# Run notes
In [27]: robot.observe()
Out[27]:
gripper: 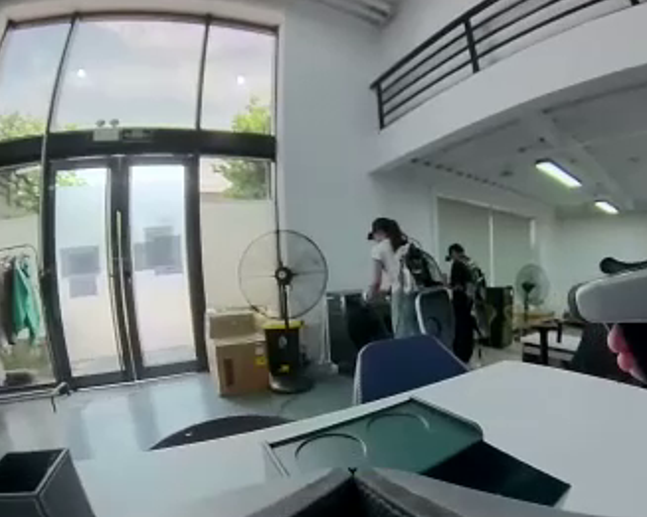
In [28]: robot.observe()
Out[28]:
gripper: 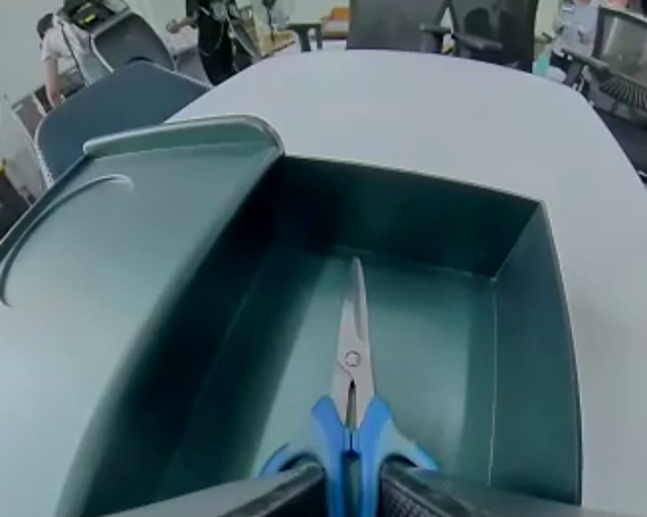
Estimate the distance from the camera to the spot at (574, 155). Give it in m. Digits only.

0.28

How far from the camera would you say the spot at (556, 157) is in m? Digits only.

0.27

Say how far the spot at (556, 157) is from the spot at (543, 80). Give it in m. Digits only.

0.32

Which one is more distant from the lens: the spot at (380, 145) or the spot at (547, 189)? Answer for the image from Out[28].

spot at (380, 145)

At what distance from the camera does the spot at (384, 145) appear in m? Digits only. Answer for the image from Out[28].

0.30

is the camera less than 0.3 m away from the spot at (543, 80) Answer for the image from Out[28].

No.

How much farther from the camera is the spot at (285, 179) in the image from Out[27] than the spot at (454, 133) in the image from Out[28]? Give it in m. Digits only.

3.30

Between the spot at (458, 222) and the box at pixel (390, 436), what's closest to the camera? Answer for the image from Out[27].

box at pixel (390, 436)

